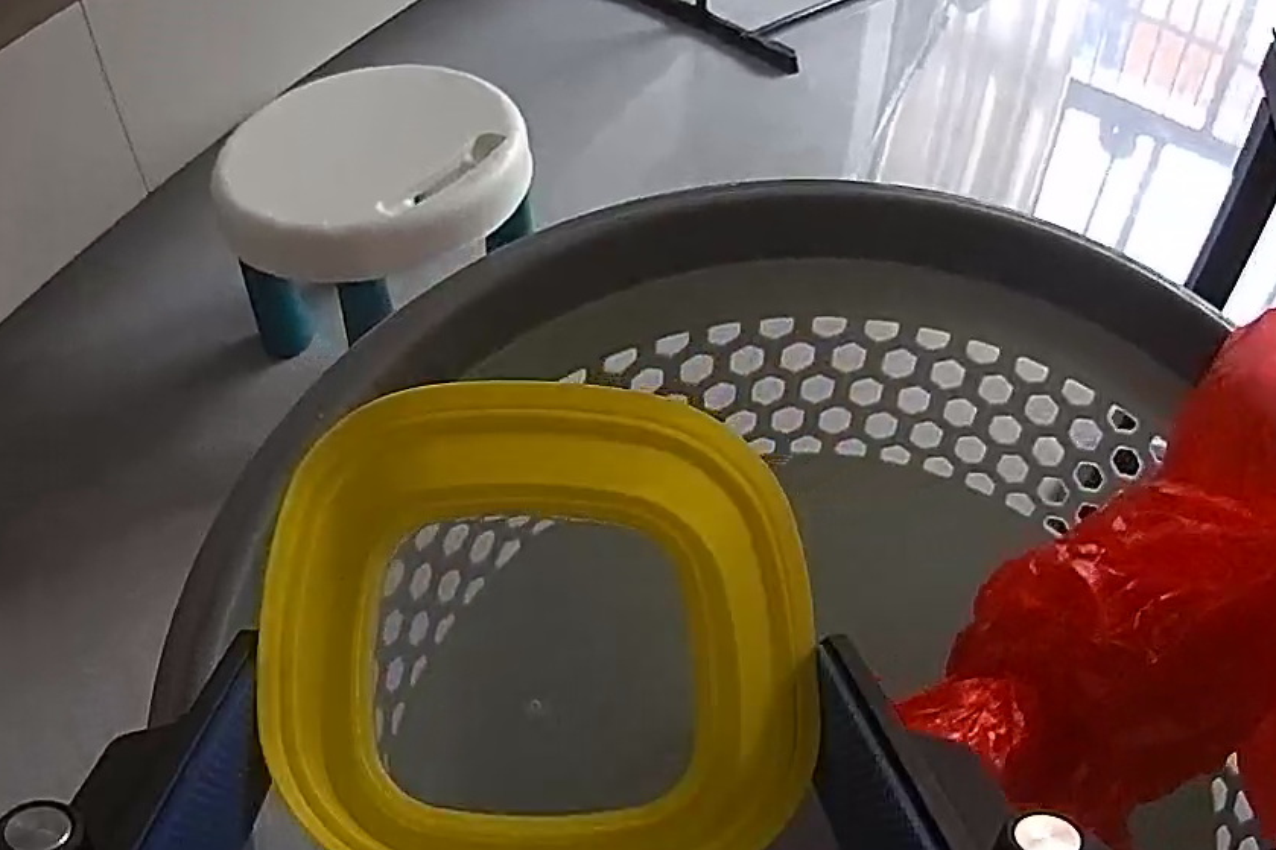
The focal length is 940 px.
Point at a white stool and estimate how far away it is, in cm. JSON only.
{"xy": [374, 168], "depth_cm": 69.3}
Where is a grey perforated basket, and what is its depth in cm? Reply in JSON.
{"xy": [846, 222], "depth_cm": 22.4}
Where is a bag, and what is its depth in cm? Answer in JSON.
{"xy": [1197, 578], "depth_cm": 10.5}
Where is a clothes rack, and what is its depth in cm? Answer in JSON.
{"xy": [711, 6], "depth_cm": 127.4}
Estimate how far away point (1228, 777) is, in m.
0.187
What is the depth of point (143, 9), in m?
0.621
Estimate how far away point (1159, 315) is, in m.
0.195
